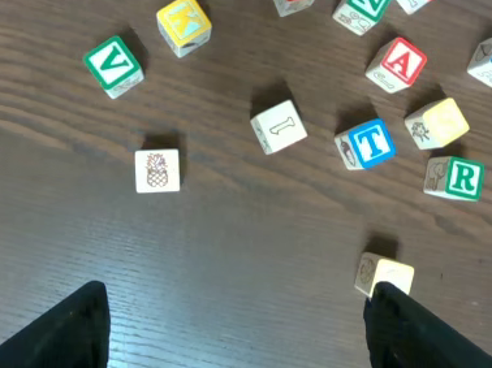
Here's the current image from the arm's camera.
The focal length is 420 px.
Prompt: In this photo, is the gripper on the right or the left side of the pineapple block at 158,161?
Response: Right.

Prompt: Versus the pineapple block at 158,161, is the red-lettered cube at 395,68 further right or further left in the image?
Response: Right.

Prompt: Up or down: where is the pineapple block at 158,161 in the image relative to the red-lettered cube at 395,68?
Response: Down.

